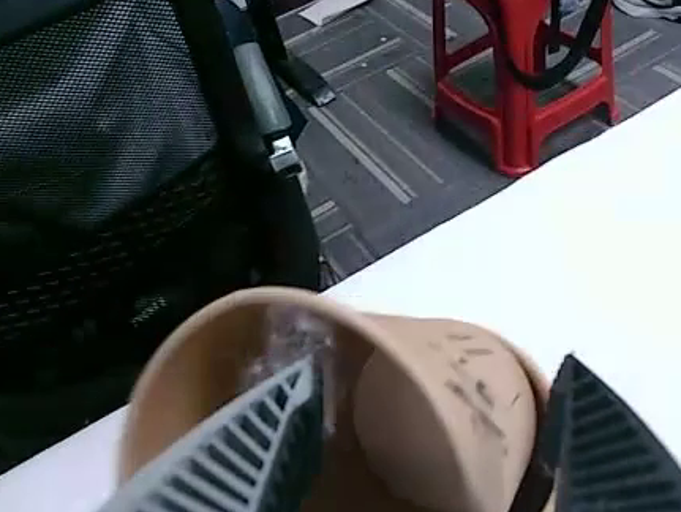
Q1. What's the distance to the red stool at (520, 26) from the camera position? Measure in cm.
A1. 127.5 cm

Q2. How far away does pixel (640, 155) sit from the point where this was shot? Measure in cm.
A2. 42.9 cm

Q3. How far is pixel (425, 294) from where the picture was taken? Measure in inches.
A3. 15.5 in

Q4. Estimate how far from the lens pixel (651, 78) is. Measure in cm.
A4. 162.3 cm

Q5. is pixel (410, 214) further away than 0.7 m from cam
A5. yes

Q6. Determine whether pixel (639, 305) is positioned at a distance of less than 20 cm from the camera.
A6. no

